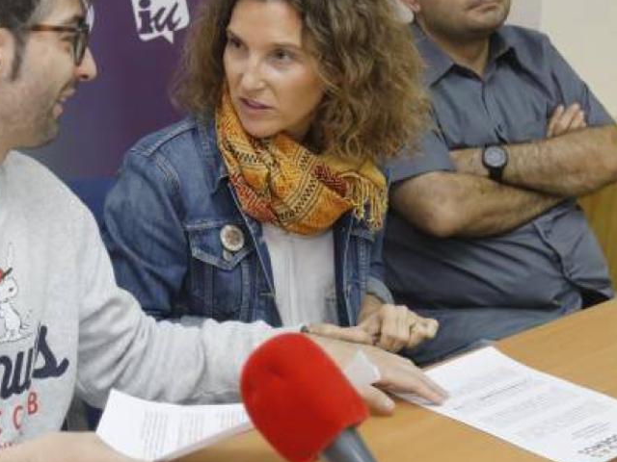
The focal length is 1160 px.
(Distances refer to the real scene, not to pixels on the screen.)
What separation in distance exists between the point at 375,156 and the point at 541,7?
40.4 inches

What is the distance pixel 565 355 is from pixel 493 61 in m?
1.08

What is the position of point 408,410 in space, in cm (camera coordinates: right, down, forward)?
(13, 23, 150)

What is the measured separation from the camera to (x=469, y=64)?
2.64m

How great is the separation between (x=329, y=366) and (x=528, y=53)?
1.87 meters

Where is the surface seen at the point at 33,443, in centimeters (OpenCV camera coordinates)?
(-26, 20, 109)

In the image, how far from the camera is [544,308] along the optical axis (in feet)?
8.34

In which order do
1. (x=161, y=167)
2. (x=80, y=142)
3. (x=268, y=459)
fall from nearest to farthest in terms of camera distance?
(x=268, y=459) → (x=161, y=167) → (x=80, y=142)

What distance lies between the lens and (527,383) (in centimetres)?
161

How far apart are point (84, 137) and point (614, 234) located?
1365 millimetres

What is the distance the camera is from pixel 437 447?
1400 mm

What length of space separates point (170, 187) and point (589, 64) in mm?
1590

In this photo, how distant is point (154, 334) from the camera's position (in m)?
1.55

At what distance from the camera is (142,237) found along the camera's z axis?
1780 mm

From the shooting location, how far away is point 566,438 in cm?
144

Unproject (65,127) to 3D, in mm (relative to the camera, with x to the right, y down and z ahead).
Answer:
(-541, -231, 2538)

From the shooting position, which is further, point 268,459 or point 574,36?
point 574,36

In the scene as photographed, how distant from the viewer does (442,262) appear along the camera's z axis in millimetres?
2483

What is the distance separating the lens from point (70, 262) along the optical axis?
4.69 ft

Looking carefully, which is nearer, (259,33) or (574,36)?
(259,33)

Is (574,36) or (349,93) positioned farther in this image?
(574,36)

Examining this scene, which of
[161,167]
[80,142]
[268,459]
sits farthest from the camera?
[80,142]

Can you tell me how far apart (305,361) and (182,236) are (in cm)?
87
